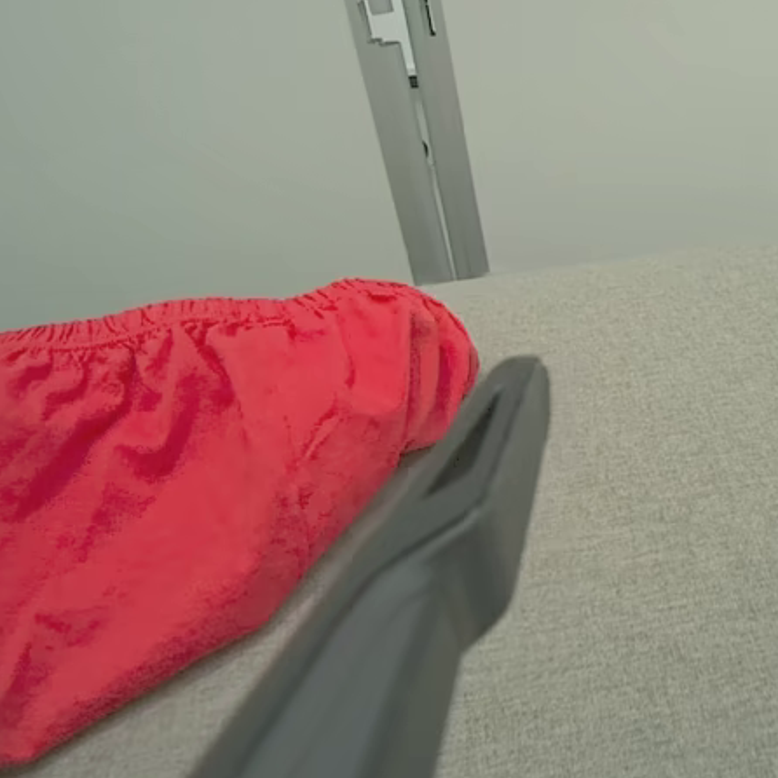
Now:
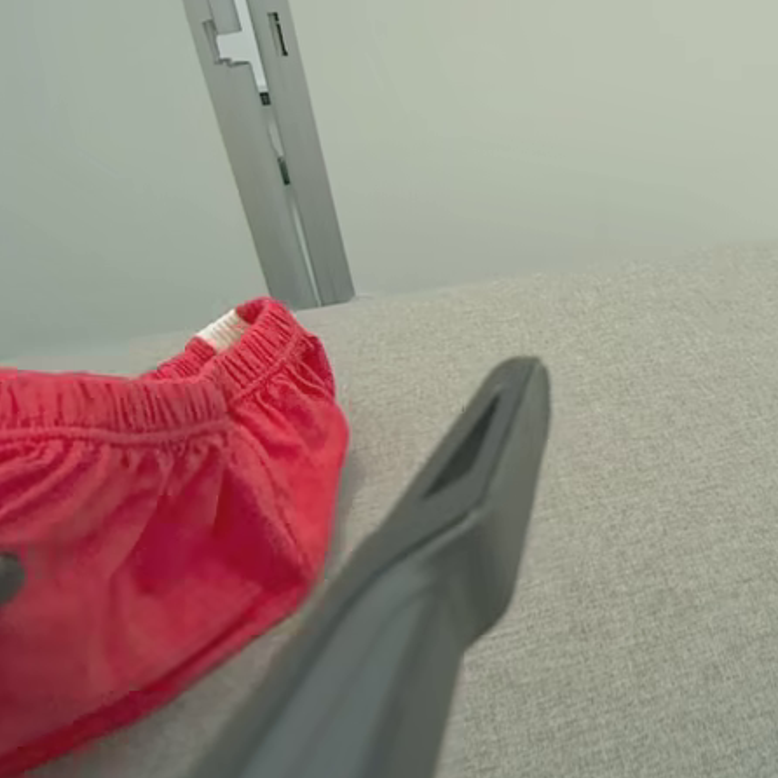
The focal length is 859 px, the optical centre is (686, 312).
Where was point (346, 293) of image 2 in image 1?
[480, 268]
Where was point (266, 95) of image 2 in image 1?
[414, 77]
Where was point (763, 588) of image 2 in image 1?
out of view
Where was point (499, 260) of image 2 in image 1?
[627, 242]
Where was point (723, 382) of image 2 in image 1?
out of view
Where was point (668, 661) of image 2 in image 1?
out of view
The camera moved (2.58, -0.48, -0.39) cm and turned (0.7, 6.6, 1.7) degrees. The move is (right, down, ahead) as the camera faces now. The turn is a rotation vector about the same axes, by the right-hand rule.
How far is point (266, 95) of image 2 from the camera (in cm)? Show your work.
Match in image 1: (414, 77)
Lens distortion: small
With the camera's turn undone = (414, 77) rotated by (-0.7, -6.6, -1.7) degrees = (294, 88)
Shift in x = 294 - 266 = 28 px
Pixels from centre = 294 - 686 = -392 px
Depth = (focal length * move right - pixels from centre * move ahead) / shift = (859 * 2.58 - (-392) * (-0.39)) / 28 = (2216.22 - 152.88) / 28 = 2063.34 / 28 = 73.7 cm
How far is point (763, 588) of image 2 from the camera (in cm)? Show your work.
Match in image 1: out of view, so can't triangulate
Depth ≈ 29.4 cm
